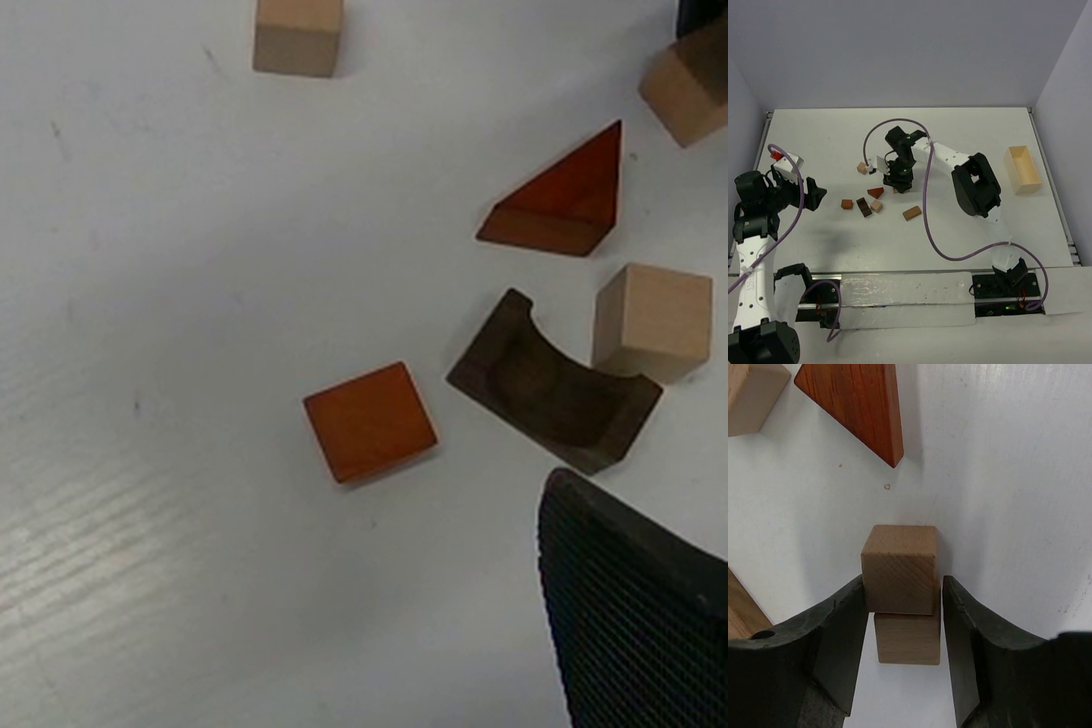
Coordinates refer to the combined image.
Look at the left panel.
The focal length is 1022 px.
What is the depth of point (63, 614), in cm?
32.1
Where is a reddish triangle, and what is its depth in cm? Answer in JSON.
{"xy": [562, 198], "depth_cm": 34.3}
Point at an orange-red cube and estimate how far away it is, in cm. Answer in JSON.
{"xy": [370, 422], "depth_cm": 32.8}
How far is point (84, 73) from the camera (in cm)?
37.4
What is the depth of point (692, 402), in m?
0.357
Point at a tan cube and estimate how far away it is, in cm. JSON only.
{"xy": [650, 315], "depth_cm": 33.3}
